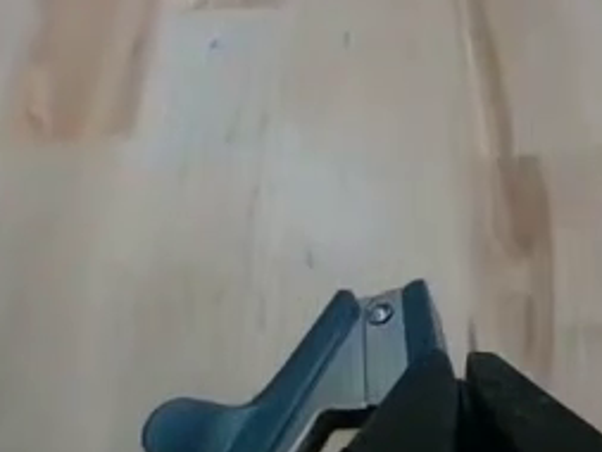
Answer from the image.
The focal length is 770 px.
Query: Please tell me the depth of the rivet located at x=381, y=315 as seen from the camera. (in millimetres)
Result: It's roughly 119 mm from the lens.
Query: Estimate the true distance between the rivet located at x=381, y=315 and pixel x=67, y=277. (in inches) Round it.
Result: roughly 4 in
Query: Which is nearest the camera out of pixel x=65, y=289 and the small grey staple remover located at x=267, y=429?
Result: Pretty sure it's the small grey staple remover located at x=267, y=429.
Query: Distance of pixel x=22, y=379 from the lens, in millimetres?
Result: About 188 mm.
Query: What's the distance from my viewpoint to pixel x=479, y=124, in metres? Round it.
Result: Maybe 0.21 m.
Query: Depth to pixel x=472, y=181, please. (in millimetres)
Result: Depth: 199 mm.
